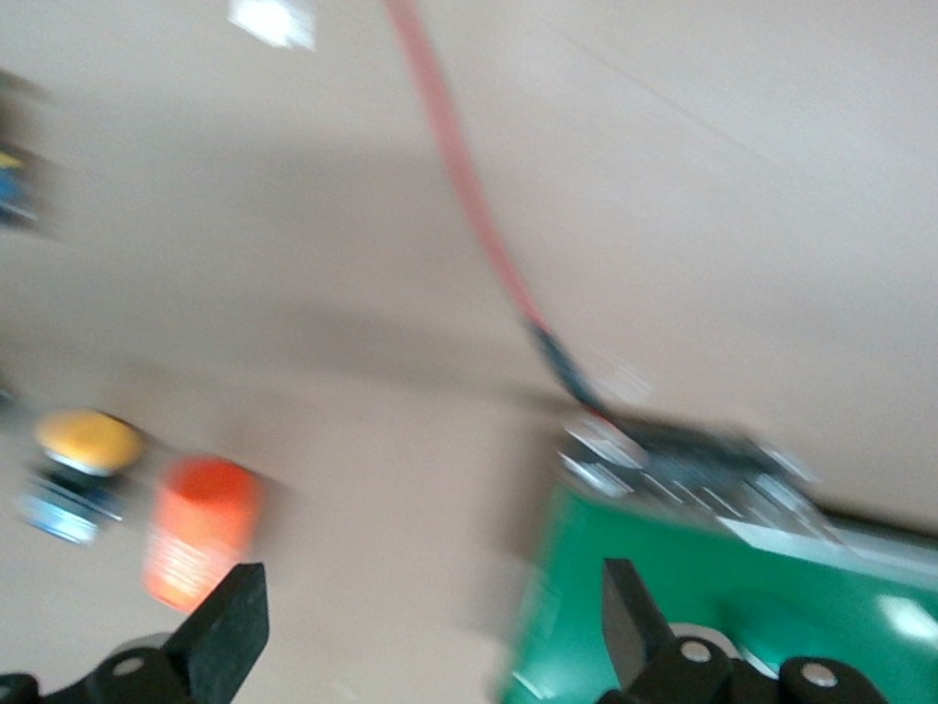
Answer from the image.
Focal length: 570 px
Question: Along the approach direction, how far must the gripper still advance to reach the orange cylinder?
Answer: 15.7 cm

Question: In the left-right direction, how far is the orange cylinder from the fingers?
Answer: 14.1 cm to the left

